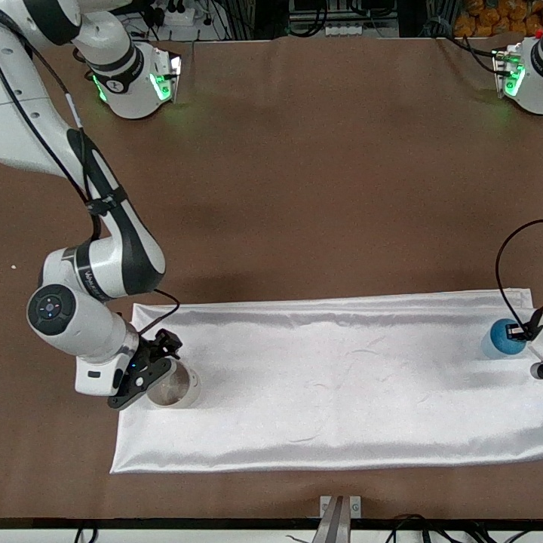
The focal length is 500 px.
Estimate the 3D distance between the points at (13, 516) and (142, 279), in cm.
61.8
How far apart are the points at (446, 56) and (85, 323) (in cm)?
111.5
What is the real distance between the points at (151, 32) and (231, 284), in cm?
172.5
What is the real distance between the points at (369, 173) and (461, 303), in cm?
38.7
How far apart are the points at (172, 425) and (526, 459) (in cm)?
70.6
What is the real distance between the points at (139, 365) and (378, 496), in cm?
51.1
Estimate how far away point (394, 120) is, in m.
1.25
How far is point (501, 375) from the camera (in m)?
1.03
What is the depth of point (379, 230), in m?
1.16
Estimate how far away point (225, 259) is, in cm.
114.6
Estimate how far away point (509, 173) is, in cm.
120.0
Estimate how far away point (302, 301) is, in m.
1.10
